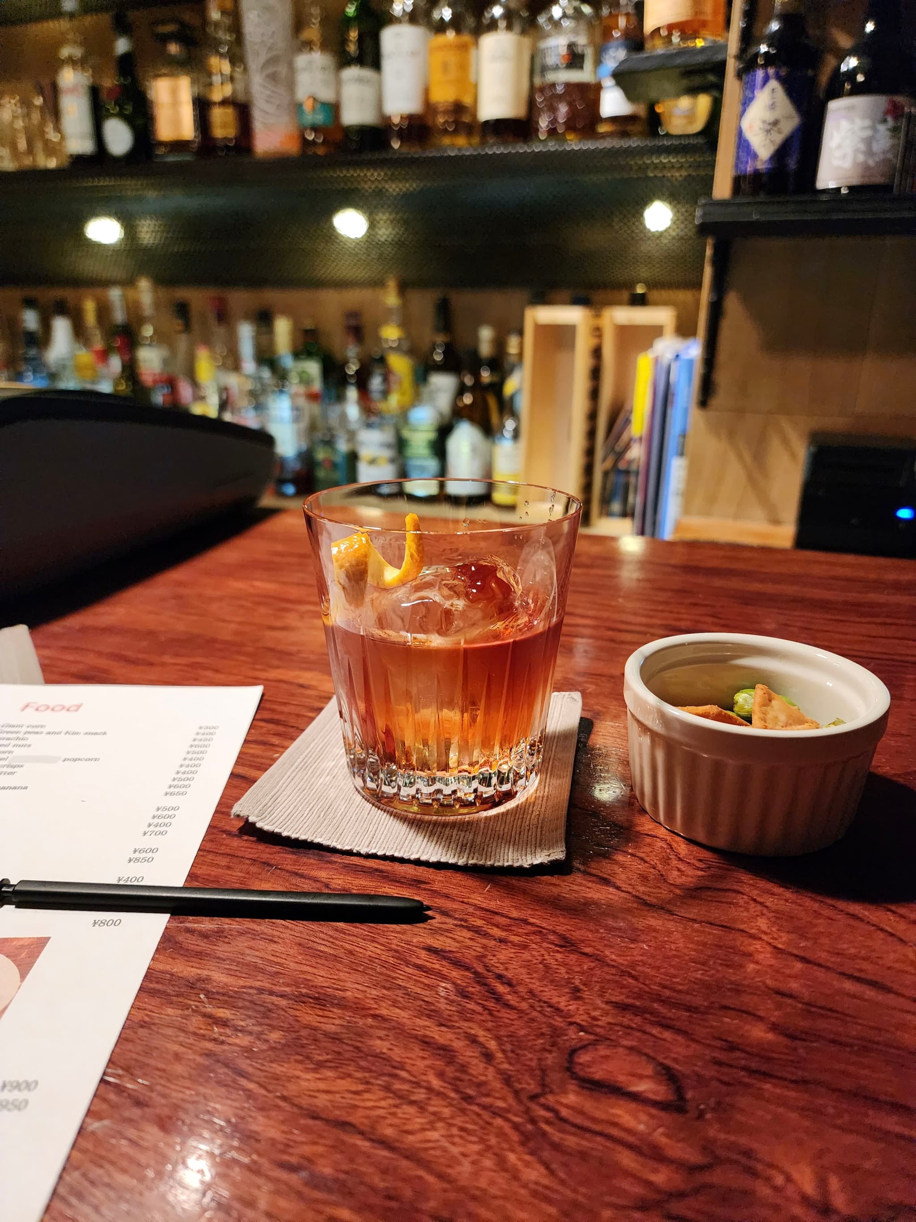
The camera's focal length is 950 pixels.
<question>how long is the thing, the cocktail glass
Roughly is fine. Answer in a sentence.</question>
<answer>A ruler laid along the cocktail glass would read about 0.10 m.</answer>
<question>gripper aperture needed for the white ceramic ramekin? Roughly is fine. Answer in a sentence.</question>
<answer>A gripper closing on the white ceramic ramekin needs an opening of about 0.07 m.</answer>
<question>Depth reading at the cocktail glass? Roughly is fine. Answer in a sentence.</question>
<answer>Seen from the camera, the cocktail glass lies at a depth of 0.29 m.</answer>
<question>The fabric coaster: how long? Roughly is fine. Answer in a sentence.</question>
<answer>The longest measurement of the fabric coaster is around 0.10 m.</answer>
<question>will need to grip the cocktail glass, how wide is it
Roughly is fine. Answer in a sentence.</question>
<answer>The real-world width of the cocktail glass is close to 0.07 m.</answer>
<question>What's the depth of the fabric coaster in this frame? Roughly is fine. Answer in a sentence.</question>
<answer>In this image, the depth of the fabric coaster is roughly 0.29 m.</answer>
